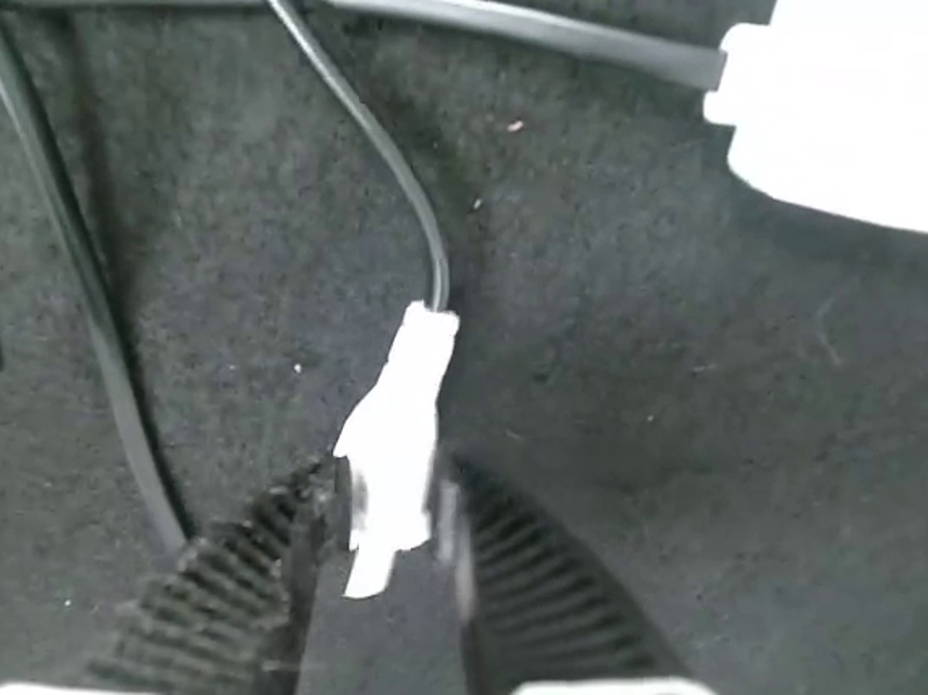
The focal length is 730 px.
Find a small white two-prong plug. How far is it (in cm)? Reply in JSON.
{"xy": [398, 438], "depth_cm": 12.3}
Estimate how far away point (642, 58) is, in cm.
10.3
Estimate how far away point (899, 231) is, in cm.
11.6
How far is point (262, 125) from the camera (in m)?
0.112
